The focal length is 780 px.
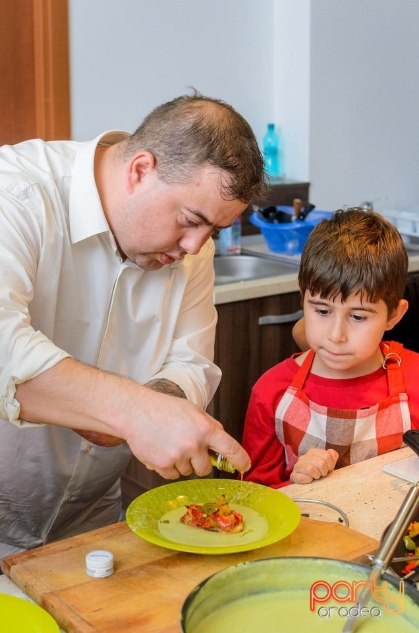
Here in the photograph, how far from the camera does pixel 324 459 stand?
1.39m

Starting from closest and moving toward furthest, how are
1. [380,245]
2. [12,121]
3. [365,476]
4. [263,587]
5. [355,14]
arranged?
[263,587], [365,476], [380,245], [12,121], [355,14]

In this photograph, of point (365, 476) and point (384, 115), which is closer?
point (365, 476)

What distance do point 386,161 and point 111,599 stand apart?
2944 millimetres

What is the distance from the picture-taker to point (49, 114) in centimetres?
271

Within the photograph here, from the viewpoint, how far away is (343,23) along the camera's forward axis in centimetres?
322

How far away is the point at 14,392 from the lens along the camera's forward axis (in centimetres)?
109

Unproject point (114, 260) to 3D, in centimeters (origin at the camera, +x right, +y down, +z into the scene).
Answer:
(-18, -11, 149)

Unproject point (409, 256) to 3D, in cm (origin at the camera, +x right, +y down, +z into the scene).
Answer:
(77, -23, 298)

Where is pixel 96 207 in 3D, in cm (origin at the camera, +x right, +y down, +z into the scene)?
(-20, -20, 139)

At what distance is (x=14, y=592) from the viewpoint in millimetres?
1009

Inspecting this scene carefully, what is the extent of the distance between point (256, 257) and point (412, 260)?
0.59 metres

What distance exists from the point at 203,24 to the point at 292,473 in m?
2.17

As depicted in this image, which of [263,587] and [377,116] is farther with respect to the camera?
[377,116]

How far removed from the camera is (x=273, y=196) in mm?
3188

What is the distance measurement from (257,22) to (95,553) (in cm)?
265

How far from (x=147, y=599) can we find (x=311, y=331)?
82 centimetres

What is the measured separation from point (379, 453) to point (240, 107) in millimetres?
1909

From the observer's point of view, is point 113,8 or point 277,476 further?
point 113,8

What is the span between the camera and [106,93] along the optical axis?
2.82 meters

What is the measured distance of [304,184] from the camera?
328 cm

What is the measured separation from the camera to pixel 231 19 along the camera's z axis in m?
3.09

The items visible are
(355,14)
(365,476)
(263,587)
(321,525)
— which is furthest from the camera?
(355,14)
